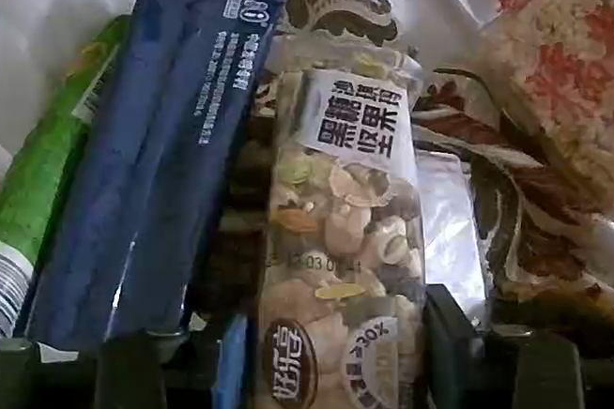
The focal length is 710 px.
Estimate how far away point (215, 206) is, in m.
0.16
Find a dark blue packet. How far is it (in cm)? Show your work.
Position in the image: (145, 188)
Edges: (88, 141), (223, 187)
Span in pixels = √((223 - 88)² + (187 - 141)²) = 143 px
Actual span ≈ 3.5 cm
Distance = focal length × actual span / span in pixels = 710 × 3.5 / 143 = 17.4 cm
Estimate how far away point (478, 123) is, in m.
0.23
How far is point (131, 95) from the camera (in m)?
0.18
